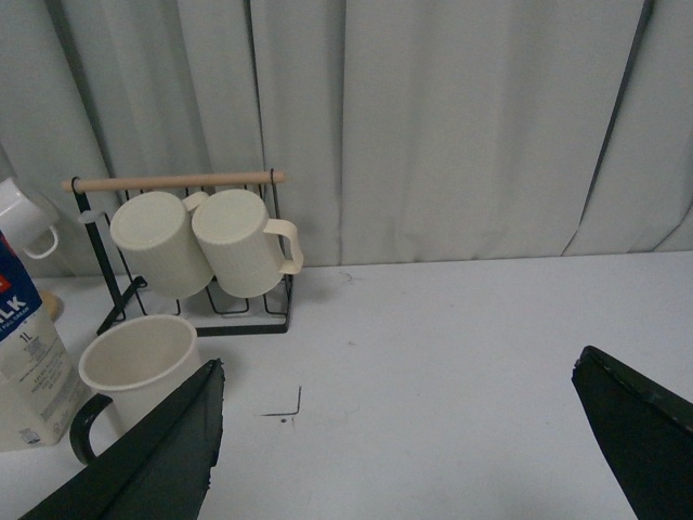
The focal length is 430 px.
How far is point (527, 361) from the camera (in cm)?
47.0
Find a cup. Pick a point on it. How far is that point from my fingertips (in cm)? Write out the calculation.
Where the fingertips would meet: at (381, 362), depth ≈ 10.0 cm
Cup: at (236, 233), depth ≈ 41.5 cm
Ahead = object depth - fingertip depth = 41.5 - 10.0 = 31.5 cm
Right of the fingertips ≈ -11.5 cm
Down from the fingertips ≈ -5.3 cm
Total distance = sqrt(ahead^2 + right^2 + down^2) = sqrt(31.5^2 + (-11.5)^2 + (-5.3)^2) = 33.9 cm
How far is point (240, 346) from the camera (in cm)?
50.1
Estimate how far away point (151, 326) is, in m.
0.41
